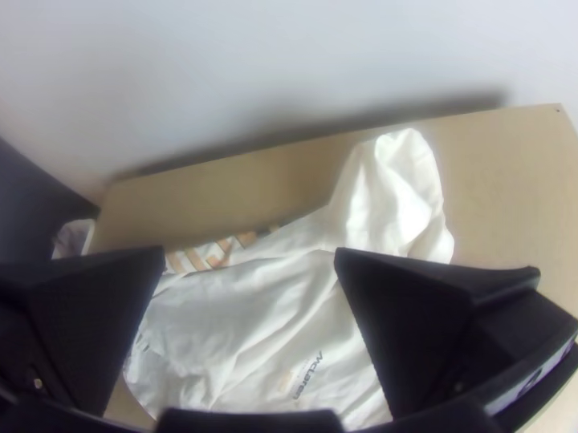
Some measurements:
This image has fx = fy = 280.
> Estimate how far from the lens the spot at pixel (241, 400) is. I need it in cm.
32.0 cm
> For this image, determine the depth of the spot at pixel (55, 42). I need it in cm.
38.6 cm
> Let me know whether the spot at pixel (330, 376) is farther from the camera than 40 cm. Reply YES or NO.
NO
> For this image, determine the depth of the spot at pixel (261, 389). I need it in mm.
308 mm
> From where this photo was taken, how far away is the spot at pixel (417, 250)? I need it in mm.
318 mm
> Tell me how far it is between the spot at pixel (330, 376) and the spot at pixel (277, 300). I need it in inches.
5.1 in
